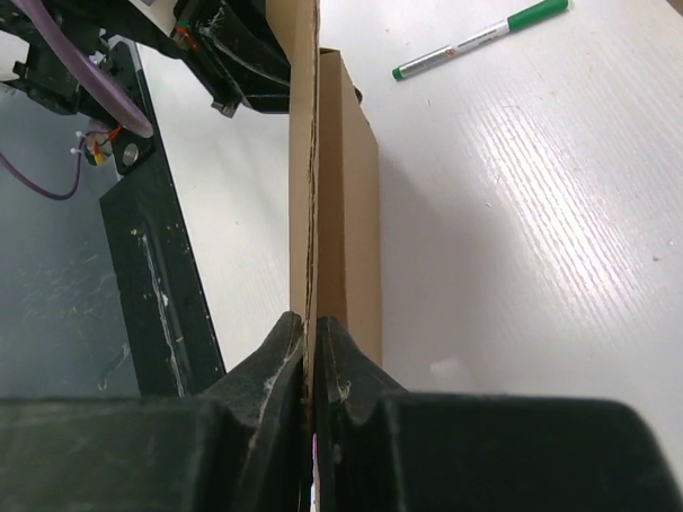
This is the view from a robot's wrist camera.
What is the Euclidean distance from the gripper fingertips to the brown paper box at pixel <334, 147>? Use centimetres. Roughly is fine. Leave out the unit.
14
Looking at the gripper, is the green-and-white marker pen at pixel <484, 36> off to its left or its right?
right
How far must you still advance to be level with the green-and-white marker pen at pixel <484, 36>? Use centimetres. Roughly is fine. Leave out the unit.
30
